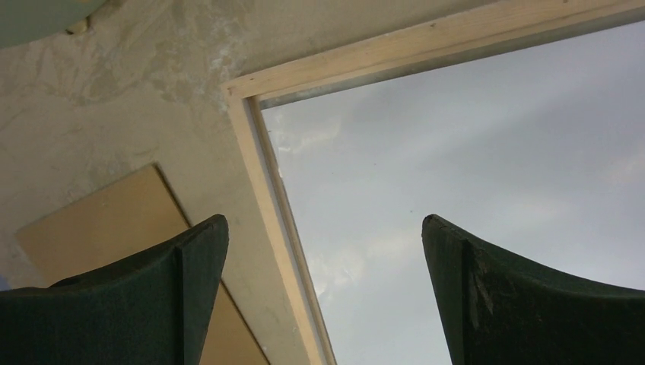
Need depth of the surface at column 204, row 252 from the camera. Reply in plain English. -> From where the picture was taken, the surface at column 204, row 252 is about 4.8 inches away.
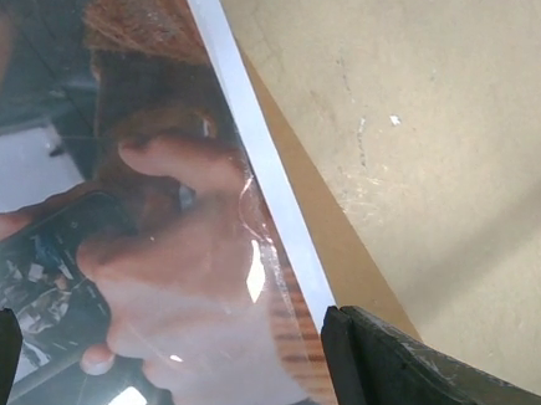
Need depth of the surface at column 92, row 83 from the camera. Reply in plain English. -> From where the picture was taken, the surface at column 92, row 83 is about 10.0 inches away.
